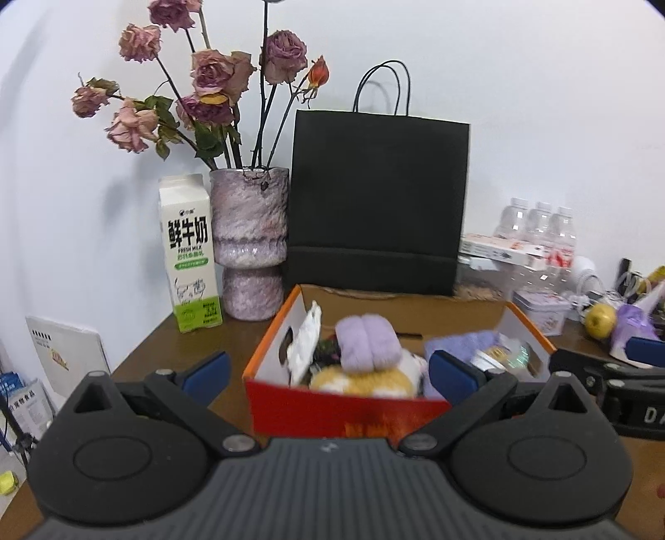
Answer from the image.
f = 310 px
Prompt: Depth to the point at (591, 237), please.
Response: 51.9 cm

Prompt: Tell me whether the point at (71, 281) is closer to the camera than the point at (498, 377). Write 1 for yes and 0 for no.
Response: 0

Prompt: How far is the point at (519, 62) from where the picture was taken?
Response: 41.7 cm

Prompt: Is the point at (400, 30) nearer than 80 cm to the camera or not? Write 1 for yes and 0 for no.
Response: 1

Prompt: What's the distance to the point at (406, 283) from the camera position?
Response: 45.1 cm

